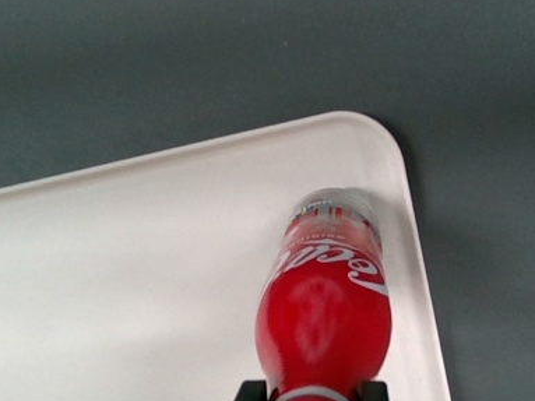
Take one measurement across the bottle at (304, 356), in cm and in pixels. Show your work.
Actual size: about 4.2 cm
Edge pixels: (260, 356), (384, 356)
Size in the image = 384 - 260 = 124 px
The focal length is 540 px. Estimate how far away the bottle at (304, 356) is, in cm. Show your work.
Depth = focal length * actual size / size in the image = 540 * 4.2 / 124 = 18.3 cm
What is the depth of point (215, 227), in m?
0.32
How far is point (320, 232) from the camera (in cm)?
22.5
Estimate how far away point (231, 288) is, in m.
0.32
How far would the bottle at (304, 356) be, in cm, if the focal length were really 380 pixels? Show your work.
Depth = focal length * actual size / size in the image = 380 * 4.2 / 124 = 12.9 cm
